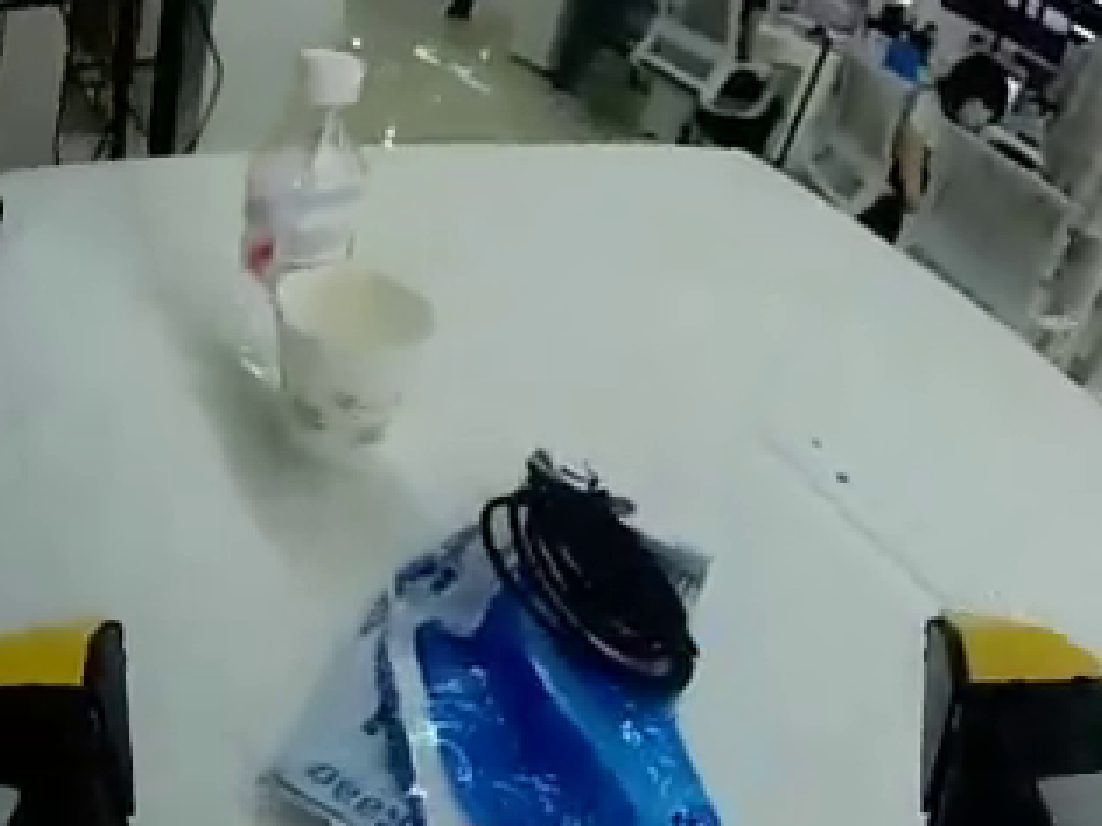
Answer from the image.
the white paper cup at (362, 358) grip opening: 2.3 inches
